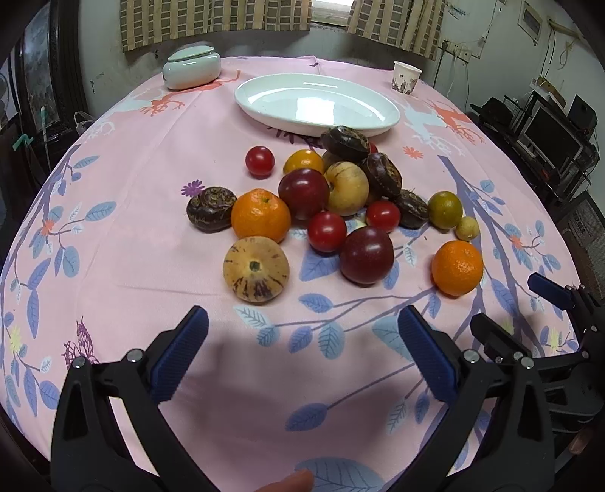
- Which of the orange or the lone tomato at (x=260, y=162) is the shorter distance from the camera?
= orange
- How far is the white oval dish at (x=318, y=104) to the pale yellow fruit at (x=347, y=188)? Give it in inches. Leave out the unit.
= 9.5
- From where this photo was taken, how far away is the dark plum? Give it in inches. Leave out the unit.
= 5.8
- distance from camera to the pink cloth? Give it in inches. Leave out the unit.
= 7.8
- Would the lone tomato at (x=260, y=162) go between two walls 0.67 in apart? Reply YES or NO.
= NO
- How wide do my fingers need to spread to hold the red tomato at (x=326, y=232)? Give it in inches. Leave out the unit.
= 1.2
